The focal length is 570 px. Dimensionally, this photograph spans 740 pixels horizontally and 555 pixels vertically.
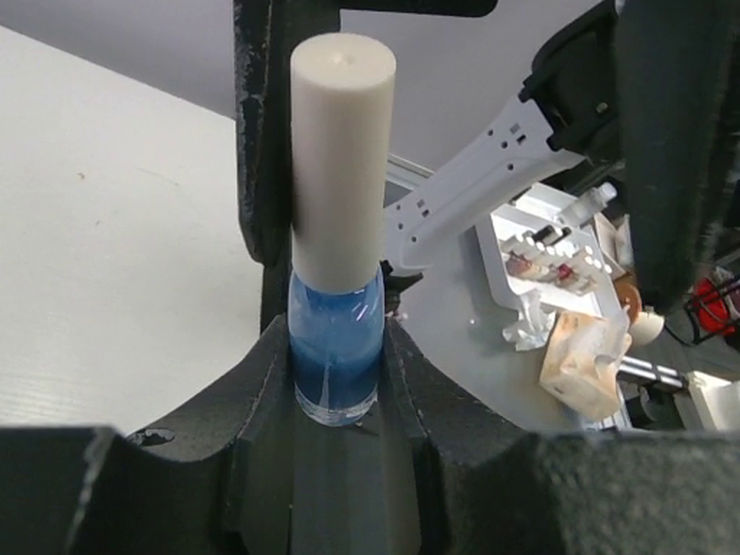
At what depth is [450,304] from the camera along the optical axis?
0.800m

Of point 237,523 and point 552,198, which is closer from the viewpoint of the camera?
point 237,523

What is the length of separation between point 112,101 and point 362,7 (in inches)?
23.11

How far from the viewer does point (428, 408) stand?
89mm

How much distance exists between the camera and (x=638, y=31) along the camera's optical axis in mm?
116

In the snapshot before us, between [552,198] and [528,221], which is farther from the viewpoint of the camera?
[552,198]

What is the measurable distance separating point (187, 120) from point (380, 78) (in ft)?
2.196

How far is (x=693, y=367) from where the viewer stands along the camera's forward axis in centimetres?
315.2

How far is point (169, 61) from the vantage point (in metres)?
0.713

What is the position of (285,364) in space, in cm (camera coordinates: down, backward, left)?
(1.8, -11.4, 1.7)

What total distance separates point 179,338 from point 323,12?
1.558 ft

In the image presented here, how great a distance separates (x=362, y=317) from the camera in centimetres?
11.3

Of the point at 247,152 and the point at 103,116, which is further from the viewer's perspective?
the point at 103,116

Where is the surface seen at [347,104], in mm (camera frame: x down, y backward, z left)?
(-25, -80, 3)

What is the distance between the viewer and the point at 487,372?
2.549ft

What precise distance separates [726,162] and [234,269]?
1.882 feet

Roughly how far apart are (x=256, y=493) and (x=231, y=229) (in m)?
0.594

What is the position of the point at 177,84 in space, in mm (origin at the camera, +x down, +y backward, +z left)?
(-259, -742, 260)

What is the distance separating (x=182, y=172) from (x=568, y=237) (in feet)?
2.137

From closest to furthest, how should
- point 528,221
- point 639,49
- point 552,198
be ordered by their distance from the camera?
point 639,49 < point 528,221 < point 552,198

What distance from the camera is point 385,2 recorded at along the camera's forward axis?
0.469 ft

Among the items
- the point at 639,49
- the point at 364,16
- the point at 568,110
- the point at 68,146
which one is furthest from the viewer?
the point at 364,16

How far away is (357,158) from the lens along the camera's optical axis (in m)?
0.087
